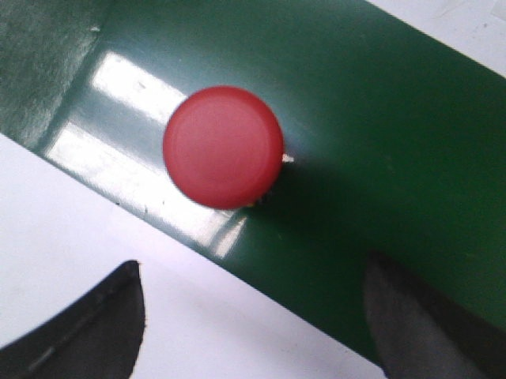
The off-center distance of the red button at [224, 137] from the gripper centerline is 0.4 inches to the left.
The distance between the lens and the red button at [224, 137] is 4.0 inches.
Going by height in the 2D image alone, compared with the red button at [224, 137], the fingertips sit lower.
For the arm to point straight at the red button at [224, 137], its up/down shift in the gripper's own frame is 1.8 inches up.
